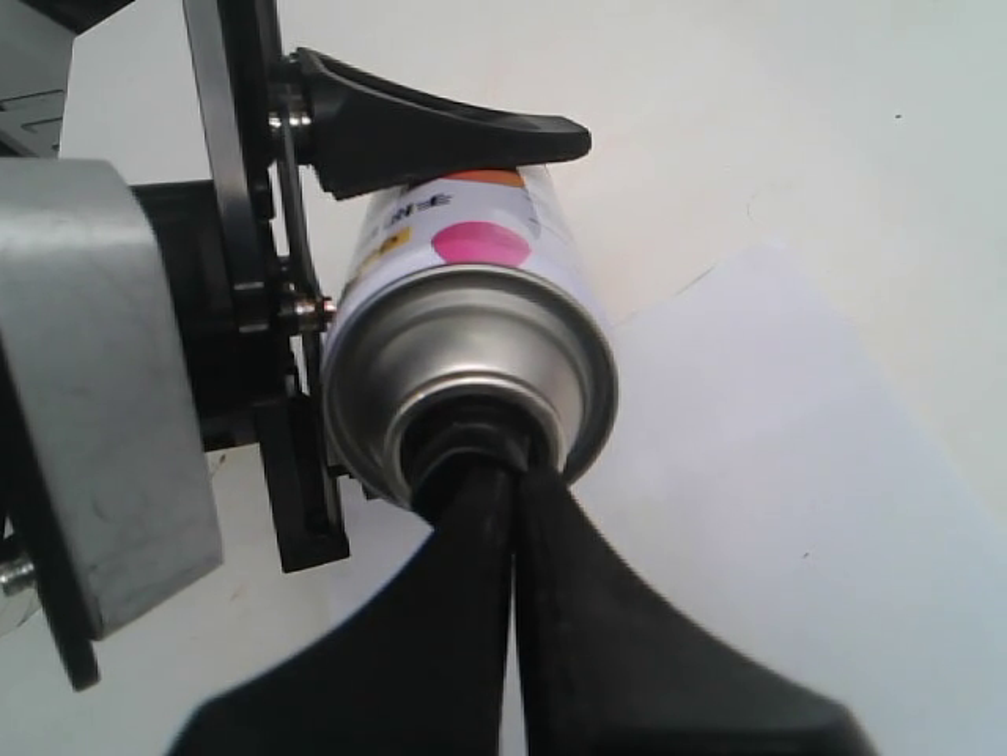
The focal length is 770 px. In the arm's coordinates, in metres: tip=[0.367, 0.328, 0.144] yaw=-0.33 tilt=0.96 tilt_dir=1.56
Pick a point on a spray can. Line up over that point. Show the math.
Spray can: at (471, 309)
Going straight down, the gripper lands at: (701, 693)
Error right in the image ≈ -0.005 m
Error up in the image ≈ 0.045 m
Image right, in the arm's axes = (cos(yaw), sin(yaw)) = (cos(-0.33), sin(-0.33)) = (0.946, -0.324)
Image up, in the arm's axes = (-sin(yaw), cos(yaw)) = (0.324, 0.946)
Move = error right * image right + error up * image up = -0.005 * (0.946, -0.324) + 0.045 * (0.324, 0.946) = (0.010, 0.044) m
Goal = tip + move = (0.367, 0.328) + (0.010, 0.044) = (0.377, 0.372) m
Length of the move = sqrt(0.010^2 + 0.044^2) = 0.045 m
Lined up before the move (within 0.02 m)? 0.045 >= 0.02, so no
